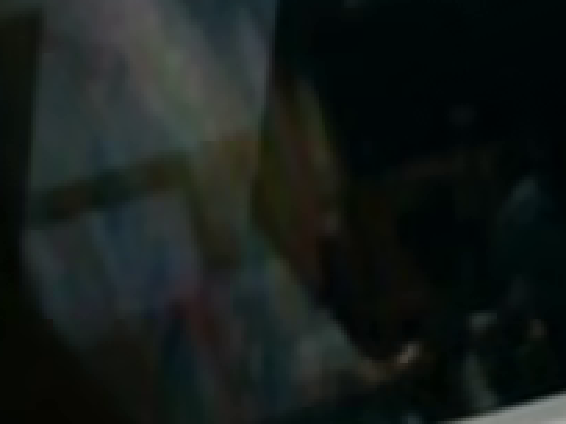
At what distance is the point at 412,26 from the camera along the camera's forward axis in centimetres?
72.3

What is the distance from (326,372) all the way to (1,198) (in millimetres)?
305

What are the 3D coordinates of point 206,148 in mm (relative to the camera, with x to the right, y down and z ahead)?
(-59, -50, 756)

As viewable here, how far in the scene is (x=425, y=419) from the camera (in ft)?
2.383

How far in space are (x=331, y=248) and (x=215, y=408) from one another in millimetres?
167

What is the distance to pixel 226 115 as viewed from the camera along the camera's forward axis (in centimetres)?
75.2

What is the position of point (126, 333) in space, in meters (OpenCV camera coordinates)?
(-0.128, 0.103, 0.772)

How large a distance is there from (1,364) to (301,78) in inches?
13.72

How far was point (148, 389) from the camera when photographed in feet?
2.522

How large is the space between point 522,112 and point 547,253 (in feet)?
0.378

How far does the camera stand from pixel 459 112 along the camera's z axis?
0.718 metres

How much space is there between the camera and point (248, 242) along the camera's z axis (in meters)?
0.751

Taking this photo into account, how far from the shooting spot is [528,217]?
27.94 inches

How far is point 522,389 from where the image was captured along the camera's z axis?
712mm

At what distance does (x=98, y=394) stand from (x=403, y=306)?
268mm

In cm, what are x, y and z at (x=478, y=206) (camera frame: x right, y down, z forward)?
(15.9, -0.4, 71.7)

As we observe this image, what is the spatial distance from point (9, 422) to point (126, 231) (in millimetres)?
194

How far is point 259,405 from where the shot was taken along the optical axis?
2.465 feet
